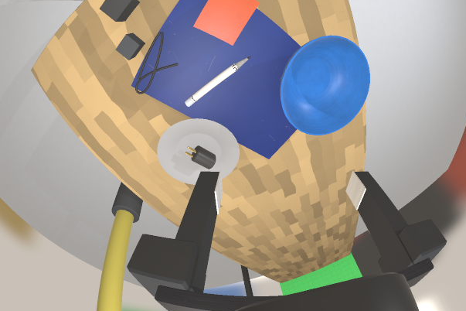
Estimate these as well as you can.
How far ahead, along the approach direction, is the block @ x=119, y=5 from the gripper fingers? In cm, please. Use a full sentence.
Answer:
The fingertips would come level with the block @ x=119, y=5 after a forward move of 15.5 cm.
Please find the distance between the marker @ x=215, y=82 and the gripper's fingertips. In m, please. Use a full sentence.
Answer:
The Euclidean distance from the gripper fingertips to the marker @ x=215, y=82 is 0.249 m.
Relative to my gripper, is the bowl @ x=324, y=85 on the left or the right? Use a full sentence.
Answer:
In this image, the bowl @ x=324, y=85 sits on the gripper's right.
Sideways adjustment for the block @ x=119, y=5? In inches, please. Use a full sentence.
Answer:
Relative to the jaws, the side-to-side position of the block @ x=119, y=5 is 8.4 in left.
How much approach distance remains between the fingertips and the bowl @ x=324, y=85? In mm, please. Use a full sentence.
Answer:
Along where the gripper points, the separation between its tips and the bowl @ x=324, y=85 is 286 mm.
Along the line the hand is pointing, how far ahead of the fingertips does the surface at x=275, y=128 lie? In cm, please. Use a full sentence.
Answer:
The approach-axis offset between the TCP and the surface at x=275, y=128 is 28.7 cm.
